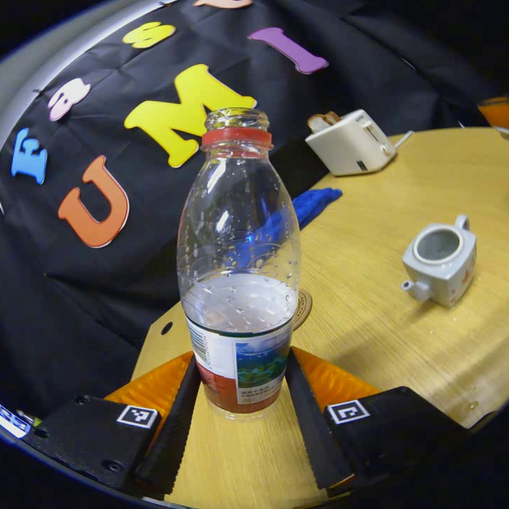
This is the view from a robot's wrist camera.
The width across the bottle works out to 0.06 m.
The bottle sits 0.09 m from the camera.
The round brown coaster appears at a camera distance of 0.31 m.
